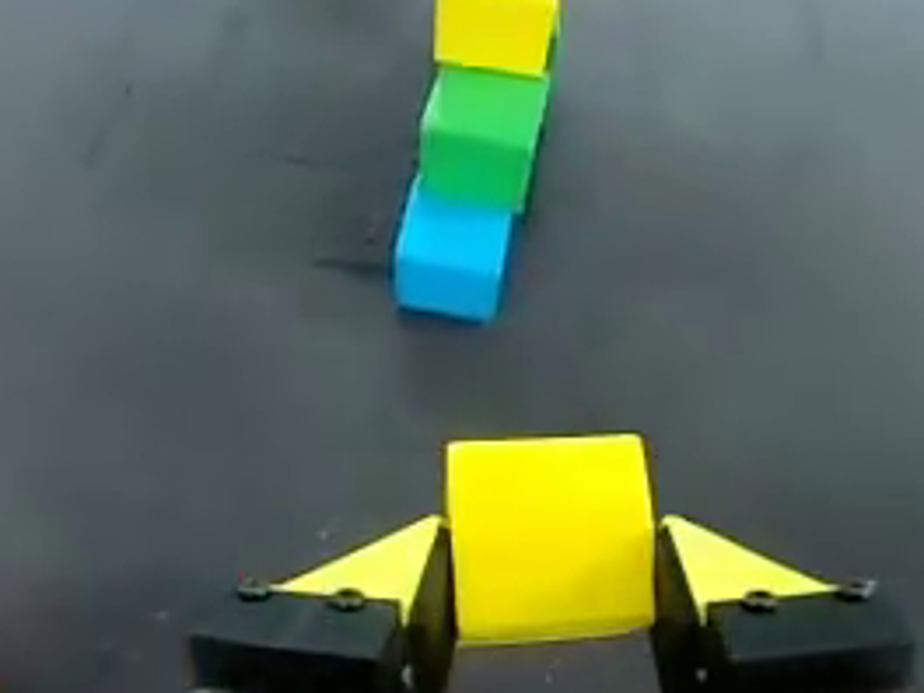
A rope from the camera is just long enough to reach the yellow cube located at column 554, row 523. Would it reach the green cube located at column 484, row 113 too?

no

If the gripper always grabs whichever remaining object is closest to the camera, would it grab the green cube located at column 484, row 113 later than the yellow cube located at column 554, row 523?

yes

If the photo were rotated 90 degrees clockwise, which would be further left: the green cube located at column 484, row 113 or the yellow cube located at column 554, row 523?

the yellow cube

